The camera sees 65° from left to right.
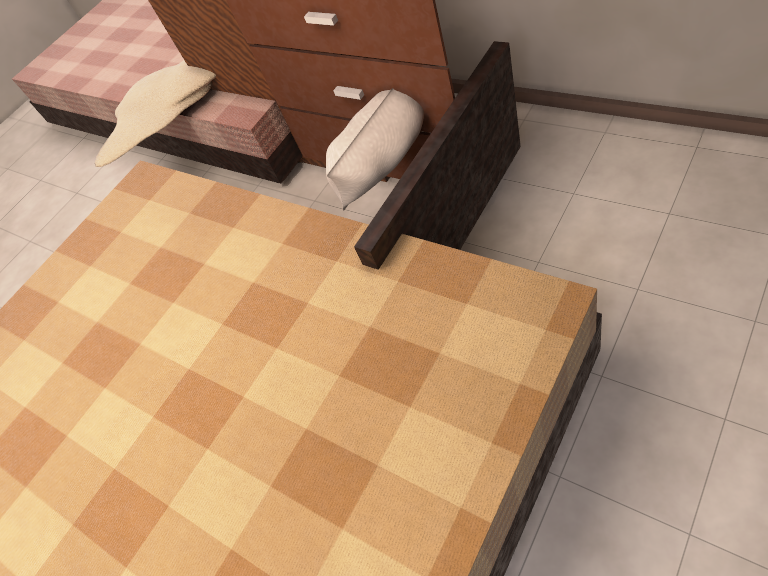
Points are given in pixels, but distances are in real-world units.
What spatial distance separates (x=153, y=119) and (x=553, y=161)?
1.751 meters

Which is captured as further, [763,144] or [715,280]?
[763,144]

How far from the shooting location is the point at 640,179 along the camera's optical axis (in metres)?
2.349

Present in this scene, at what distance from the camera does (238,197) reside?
2.207 metres

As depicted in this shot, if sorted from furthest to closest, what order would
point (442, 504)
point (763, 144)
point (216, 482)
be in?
point (763, 144)
point (216, 482)
point (442, 504)

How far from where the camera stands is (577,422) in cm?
187.5

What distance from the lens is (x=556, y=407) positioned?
1.591 metres

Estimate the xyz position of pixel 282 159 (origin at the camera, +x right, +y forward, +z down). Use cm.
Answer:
(-47.1, 278.7, -59.6)

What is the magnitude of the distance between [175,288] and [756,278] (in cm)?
193.5

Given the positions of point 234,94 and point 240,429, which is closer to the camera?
point 240,429

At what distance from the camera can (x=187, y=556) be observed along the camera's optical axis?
147.6cm

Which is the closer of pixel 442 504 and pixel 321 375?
pixel 442 504

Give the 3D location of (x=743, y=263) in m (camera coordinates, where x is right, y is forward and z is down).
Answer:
(1.216, 2.033, -0.083)

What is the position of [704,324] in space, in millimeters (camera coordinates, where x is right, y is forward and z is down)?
(1038, 1947, 118)

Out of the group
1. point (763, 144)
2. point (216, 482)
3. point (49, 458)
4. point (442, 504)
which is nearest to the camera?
point (442, 504)

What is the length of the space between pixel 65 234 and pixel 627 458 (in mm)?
2845

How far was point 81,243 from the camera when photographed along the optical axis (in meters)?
2.297

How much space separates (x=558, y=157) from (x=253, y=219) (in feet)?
4.263

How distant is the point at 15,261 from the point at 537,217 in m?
2.622

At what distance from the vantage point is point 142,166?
248.4 cm

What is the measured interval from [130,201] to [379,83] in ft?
3.532

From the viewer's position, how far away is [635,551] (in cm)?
163.4

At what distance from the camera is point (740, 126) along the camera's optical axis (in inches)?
91.54
